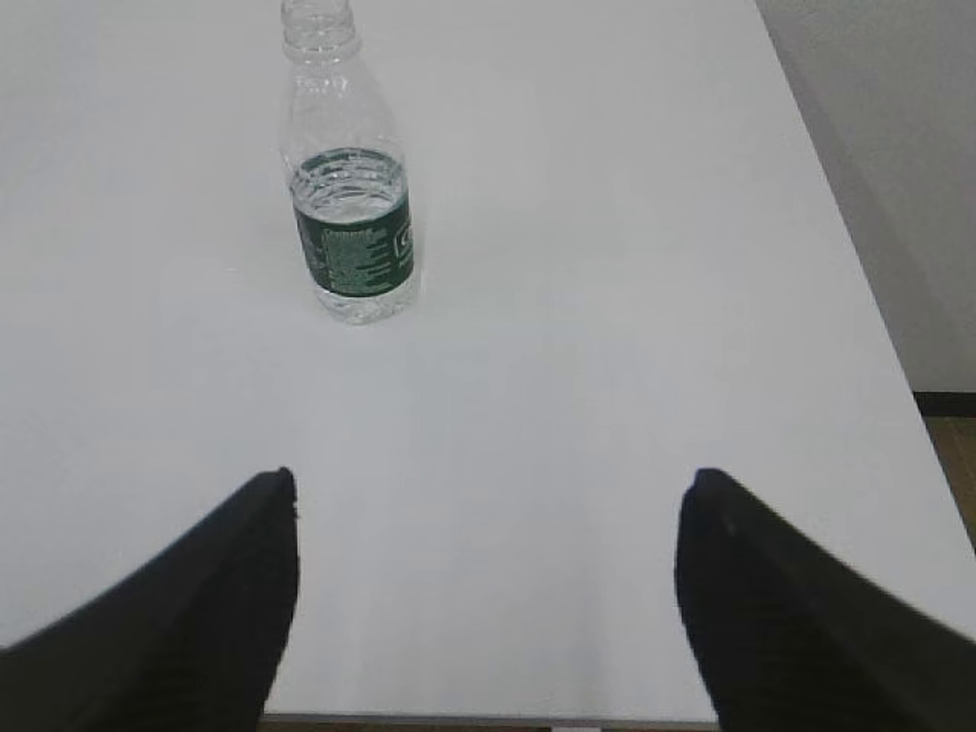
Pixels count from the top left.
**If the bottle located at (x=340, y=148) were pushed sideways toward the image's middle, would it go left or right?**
right

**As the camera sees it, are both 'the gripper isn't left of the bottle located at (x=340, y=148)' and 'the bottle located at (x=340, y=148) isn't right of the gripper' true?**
yes

